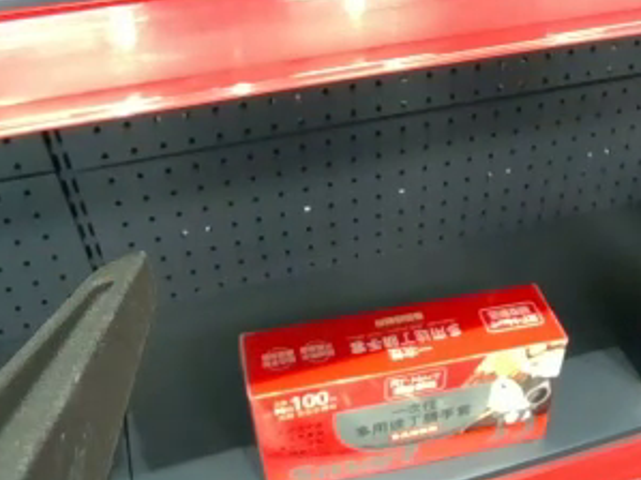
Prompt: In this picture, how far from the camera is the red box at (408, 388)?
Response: 50.8 centimeters

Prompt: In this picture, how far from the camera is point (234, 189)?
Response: 70.7 centimeters

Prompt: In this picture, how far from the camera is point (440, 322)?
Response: 52.9 centimeters

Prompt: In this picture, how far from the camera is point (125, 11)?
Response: 25.9 centimeters

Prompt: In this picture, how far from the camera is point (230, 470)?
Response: 58.5 centimeters

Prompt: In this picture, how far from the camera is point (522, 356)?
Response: 51.0 centimeters

